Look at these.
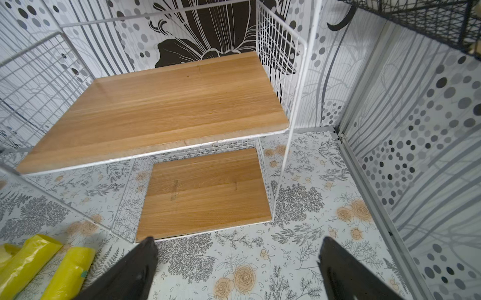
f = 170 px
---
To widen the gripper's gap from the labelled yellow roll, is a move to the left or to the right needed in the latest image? right
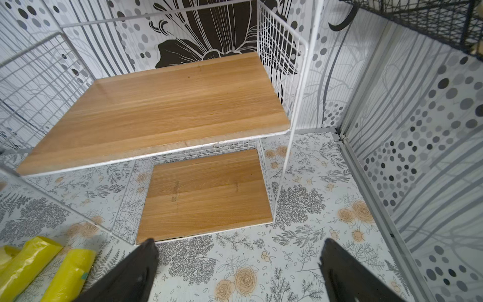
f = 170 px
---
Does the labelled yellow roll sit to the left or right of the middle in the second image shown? left
